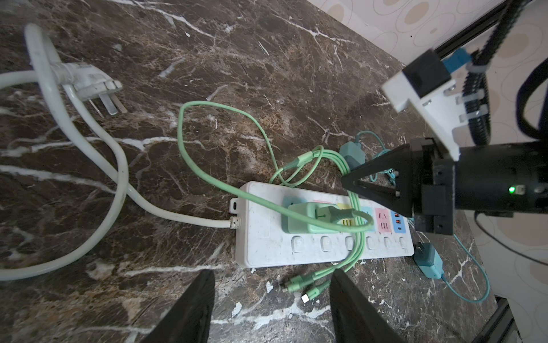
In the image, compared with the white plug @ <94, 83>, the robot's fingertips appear lower.
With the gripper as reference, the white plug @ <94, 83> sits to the left.
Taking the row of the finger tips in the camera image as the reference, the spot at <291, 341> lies below it.
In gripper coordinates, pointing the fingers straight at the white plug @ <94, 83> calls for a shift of 14.2 cm to the left and 7.7 cm up.
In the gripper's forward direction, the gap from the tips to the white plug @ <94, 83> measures 10.4 cm.
